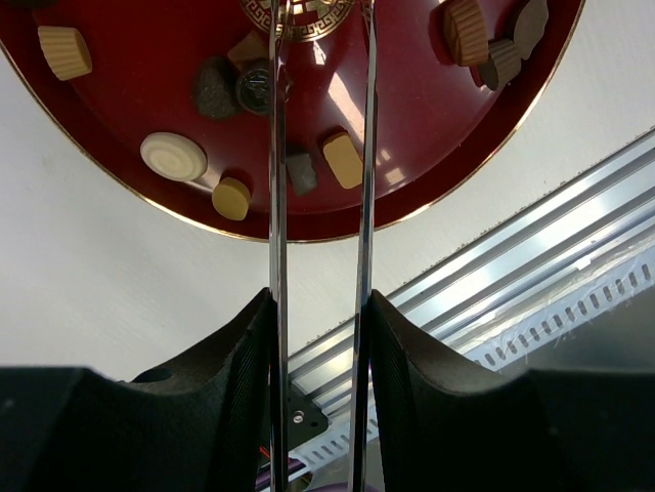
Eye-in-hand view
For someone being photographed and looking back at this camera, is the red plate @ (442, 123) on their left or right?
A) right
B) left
B

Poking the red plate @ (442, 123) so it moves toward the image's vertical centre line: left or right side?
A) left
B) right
B

